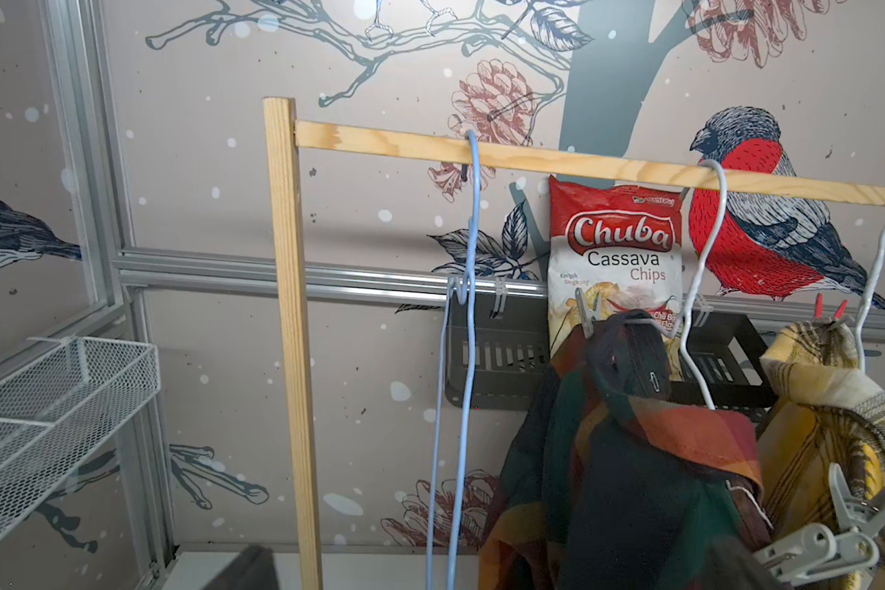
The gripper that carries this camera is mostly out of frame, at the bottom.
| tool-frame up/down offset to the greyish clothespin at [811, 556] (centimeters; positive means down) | 8.8 |
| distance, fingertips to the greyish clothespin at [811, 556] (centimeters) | 17.6 |
